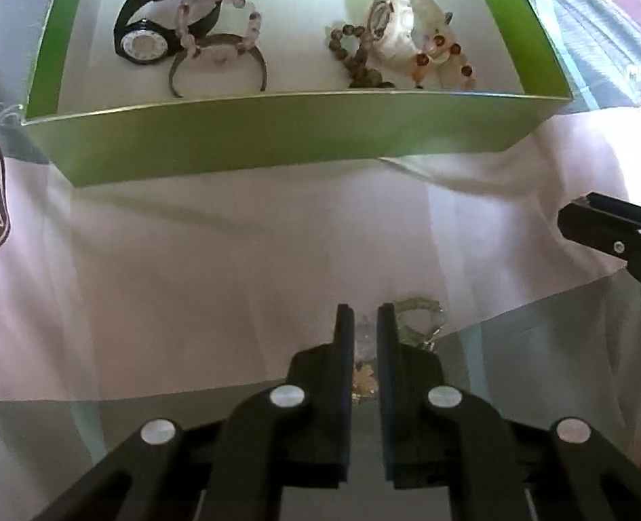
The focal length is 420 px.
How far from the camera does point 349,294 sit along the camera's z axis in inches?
8.53

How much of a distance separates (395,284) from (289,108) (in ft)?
0.36

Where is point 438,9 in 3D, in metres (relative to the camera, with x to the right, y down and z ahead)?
(0.080, -0.175, 0.245)

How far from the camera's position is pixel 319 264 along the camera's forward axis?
21.7 cm

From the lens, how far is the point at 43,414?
0.17 metres

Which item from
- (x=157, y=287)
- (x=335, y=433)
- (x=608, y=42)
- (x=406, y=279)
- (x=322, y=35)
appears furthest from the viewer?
(x=608, y=42)

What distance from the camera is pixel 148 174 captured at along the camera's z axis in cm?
20.0

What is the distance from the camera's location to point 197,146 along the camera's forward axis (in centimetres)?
18.1

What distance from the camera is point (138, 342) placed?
190mm

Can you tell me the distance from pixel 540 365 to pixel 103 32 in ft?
1.15

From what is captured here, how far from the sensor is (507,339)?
23.0cm

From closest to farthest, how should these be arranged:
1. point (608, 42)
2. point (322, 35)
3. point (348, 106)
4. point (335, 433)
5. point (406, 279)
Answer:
point (335, 433), point (348, 106), point (406, 279), point (322, 35), point (608, 42)

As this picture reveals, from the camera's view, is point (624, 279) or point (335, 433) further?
point (624, 279)

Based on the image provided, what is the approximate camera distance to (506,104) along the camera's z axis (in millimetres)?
186

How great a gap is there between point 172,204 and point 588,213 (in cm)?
20.7

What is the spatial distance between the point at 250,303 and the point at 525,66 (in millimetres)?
218

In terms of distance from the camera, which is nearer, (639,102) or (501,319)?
(501,319)

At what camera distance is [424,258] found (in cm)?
22.9

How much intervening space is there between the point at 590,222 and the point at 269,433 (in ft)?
0.56

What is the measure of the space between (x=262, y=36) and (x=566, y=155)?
23.7 cm

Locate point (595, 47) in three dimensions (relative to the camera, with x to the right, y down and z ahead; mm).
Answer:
(271, -207, 307)

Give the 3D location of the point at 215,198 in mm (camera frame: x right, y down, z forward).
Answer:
(-55, -31, 212)

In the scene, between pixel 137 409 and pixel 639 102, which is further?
pixel 639 102
